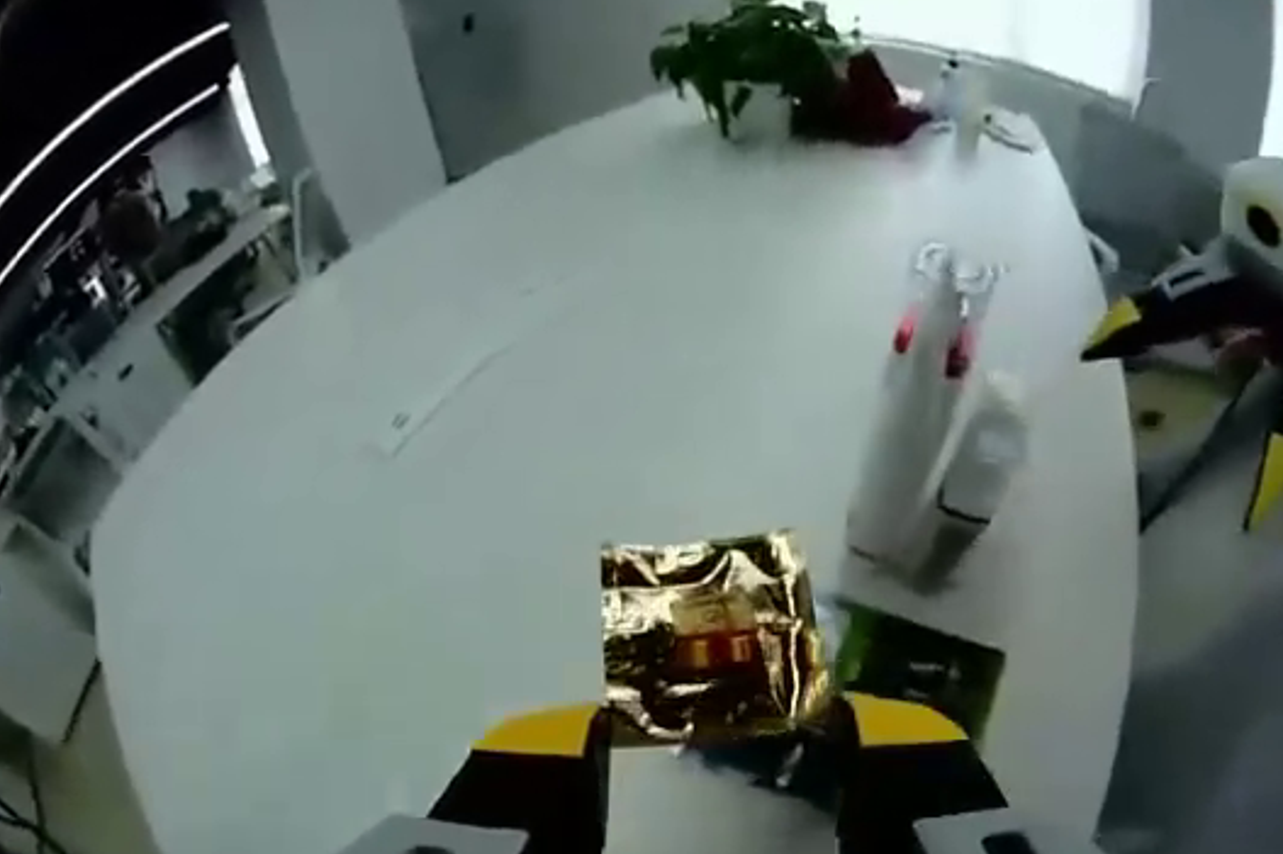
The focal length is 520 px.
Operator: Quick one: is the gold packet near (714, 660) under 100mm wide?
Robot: Yes.
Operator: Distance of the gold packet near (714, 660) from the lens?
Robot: 13.4cm from the camera.
